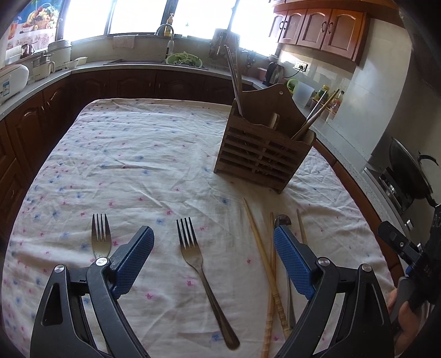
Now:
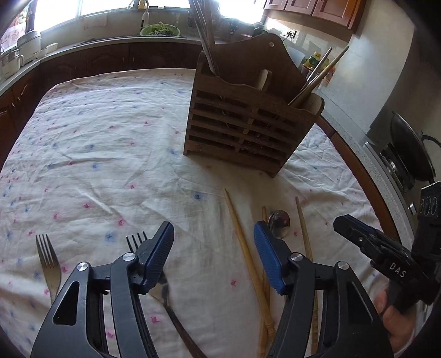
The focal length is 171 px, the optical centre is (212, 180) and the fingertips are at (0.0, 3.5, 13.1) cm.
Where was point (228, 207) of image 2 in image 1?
[246, 210]
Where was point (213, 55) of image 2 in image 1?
[241, 101]
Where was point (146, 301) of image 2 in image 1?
[184, 268]
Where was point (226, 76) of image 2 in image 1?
[248, 116]
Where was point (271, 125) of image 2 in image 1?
[278, 153]
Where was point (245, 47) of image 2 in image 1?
[263, 95]
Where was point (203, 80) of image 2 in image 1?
[233, 119]
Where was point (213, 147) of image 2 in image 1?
[236, 167]
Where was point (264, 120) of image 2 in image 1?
[273, 150]
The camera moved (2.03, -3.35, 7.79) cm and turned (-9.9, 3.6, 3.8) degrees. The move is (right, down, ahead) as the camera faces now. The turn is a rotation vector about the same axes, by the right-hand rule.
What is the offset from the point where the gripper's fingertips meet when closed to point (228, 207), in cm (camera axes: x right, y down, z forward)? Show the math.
Same point in image 1: (246, 210)
Lens distortion: small
With the camera's turn undone = (246, 210) rotated by (9.9, -3.6, -3.8) degrees = (235, 178)
Shift in y = 178 - 207 = -29 px
Pixels from centre = 178 - 180 = -2 px
Depth = (focal length × move down - pixels from centre × move ahead) / shift = (171 × (-3.35) - (-2) × 7.79) / (-29) = (-572.85 - (-15.58)) / (-29) = -557.27 / (-29) = 19.2 cm
Right of the camera = (x - centre x) × depth / focal length = (228 - 212) × 19.2 / 171 = 1.8 cm
Down from the camera = (y - centre y) × depth / focal length = (207 - 180) × 19.2 / 171 = 3.0 cm
Offset = (right, down, depth) - fingertips = (1.8, 3.0, 19.2) - (0.0, 3.5, 13.1) = (1.8, -0.5, 6.1) cm
Would the fingertips close on that exact spot? no
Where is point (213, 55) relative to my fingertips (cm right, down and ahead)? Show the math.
Same point in image 1: (241, 101)
Lens distortion: too large to triangulate
Depth by eye ≈ 14.4 cm
Right of the camera ≈ 0.2 cm
Down from the camera ≈ -13.2 cm
Offset = (right, down, depth) - fingertips = (0.2, -13.2, 14.4) - (0.0, 3.5, 13.1) = (0.2, -16.7, 1.3) cm
Would the fingertips close on that exact spot? no
